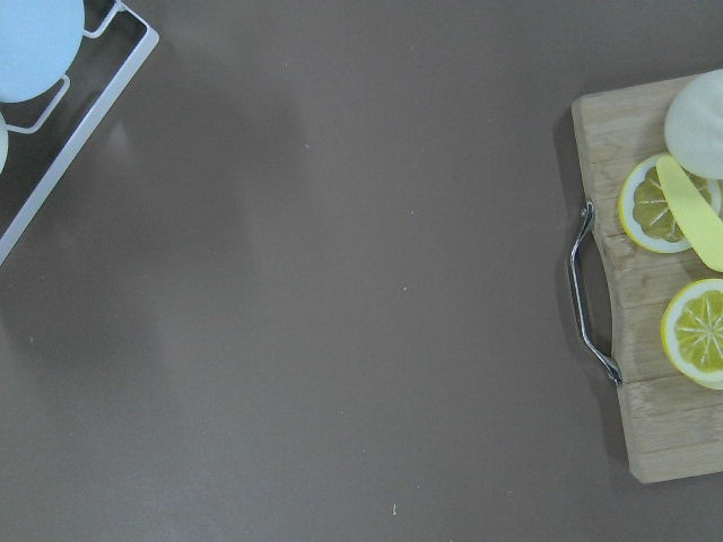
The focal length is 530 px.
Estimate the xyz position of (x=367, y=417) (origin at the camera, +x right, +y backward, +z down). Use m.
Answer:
(0.004, -0.343, 0.093)

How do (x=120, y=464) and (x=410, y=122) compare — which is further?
(x=120, y=464)

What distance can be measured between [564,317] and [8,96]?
1.085ft

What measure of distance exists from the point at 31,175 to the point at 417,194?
251mm

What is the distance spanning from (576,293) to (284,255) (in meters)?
0.19

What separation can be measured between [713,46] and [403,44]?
0.619 feet

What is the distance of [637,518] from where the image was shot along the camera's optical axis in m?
0.34

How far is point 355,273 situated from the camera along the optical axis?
33.7cm

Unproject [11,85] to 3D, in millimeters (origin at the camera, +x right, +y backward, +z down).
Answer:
(-169, -252, -91)

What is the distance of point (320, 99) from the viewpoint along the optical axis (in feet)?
1.09

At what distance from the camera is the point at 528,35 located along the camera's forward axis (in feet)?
1.06

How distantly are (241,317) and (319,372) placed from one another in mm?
62

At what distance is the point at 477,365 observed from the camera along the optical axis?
1.106 ft

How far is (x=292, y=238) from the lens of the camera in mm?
338

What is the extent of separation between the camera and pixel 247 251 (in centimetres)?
34.0

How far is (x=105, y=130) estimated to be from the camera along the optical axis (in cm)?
33.9

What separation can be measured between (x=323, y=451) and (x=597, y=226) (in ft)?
0.73

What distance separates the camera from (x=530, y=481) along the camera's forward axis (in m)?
0.34

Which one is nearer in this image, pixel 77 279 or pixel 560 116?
pixel 560 116

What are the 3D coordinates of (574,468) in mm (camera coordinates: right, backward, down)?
(137, -338, 125)
